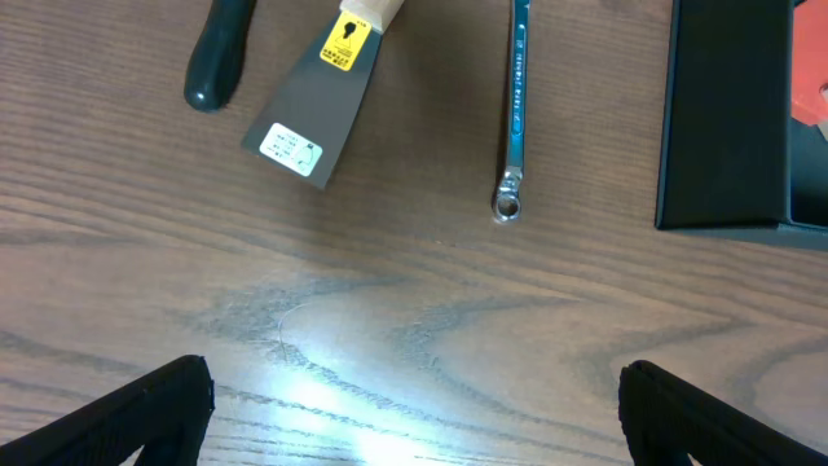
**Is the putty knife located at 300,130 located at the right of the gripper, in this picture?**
No

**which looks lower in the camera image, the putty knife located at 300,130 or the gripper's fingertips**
In the camera image, the gripper's fingertips appear lower than the putty knife located at 300,130.

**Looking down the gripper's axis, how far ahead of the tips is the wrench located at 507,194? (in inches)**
Close to 6.0in.

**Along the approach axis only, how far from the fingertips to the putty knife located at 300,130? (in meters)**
Around 0.158m forward.

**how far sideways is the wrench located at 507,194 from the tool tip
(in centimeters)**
It's 5.1cm right.

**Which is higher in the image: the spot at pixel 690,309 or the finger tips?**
The spot at pixel 690,309 is higher in the image.

